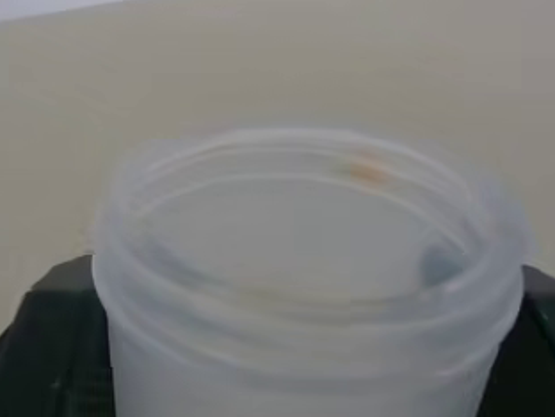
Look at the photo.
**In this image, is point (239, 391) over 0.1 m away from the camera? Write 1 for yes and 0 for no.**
0

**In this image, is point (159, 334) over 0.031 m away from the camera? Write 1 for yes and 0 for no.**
1

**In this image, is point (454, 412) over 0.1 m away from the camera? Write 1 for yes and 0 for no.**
0

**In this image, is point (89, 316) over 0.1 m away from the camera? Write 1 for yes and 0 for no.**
0

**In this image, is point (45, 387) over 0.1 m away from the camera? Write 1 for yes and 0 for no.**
0

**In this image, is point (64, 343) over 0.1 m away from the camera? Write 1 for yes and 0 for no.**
0

